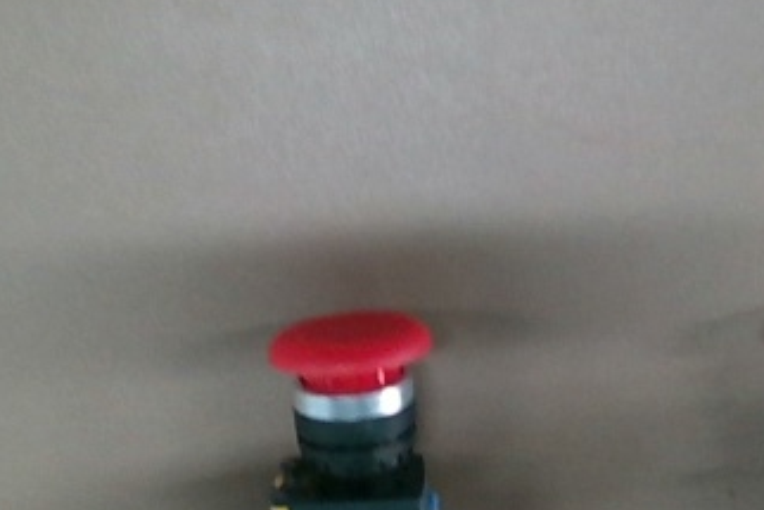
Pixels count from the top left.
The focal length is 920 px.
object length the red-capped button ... 1.5 inches
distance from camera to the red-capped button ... 8.4 inches
